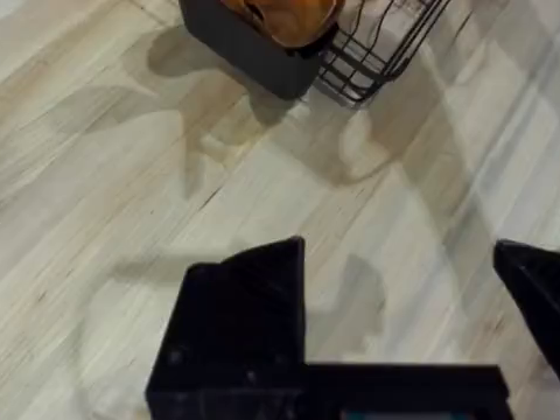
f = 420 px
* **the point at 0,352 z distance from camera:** 38.0 centimeters
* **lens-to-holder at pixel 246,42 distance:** 39.2 centimeters
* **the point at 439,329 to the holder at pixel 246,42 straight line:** 35.2 centimeters
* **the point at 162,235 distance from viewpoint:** 42.5 centimeters
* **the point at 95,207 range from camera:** 42.2 centimeters
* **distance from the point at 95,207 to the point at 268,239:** 17.1 centimeters
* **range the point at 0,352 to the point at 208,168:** 24.5 centimeters
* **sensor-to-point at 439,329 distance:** 45.0 centimeters
